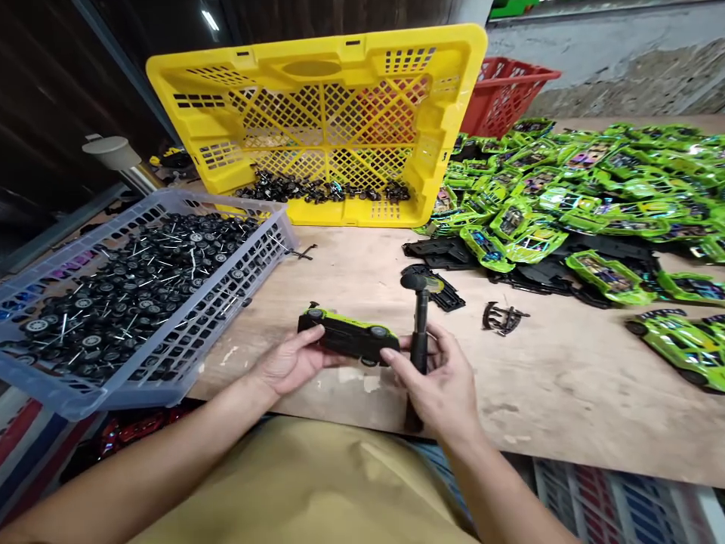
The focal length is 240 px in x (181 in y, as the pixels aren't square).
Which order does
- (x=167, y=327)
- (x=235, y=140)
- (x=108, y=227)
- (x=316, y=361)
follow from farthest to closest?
(x=235, y=140), (x=108, y=227), (x=316, y=361), (x=167, y=327)

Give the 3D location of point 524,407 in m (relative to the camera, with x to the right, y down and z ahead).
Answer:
(0.197, 0.223, 0.326)

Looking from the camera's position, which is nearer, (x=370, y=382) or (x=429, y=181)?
(x=370, y=382)

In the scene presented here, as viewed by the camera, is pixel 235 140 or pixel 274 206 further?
pixel 235 140

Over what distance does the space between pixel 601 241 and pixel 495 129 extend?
0.541 metres

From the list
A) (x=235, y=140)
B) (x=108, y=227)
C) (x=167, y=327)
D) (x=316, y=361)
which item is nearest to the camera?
(x=167, y=327)

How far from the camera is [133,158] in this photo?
39.0 centimetres

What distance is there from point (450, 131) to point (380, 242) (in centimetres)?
26.0

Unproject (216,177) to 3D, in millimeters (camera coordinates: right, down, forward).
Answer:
(-305, -263, 450)

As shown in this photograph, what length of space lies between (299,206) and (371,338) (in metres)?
0.467

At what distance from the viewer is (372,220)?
0.532 meters

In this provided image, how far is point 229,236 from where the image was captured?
0.414 meters

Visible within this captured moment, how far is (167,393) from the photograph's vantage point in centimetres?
28.1

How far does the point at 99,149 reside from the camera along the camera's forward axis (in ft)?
1.136

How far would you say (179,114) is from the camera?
1.145ft

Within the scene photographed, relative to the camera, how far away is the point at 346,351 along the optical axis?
0.959ft

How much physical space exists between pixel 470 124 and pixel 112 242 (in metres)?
0.990

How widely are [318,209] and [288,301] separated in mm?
312

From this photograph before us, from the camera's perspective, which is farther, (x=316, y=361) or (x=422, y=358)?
(x=316, y=361)

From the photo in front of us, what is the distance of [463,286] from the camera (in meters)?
0.439

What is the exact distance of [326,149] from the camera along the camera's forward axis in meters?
0.530

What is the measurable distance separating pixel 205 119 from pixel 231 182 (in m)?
0.149

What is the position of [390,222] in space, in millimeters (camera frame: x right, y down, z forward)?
(59, -146, 529)
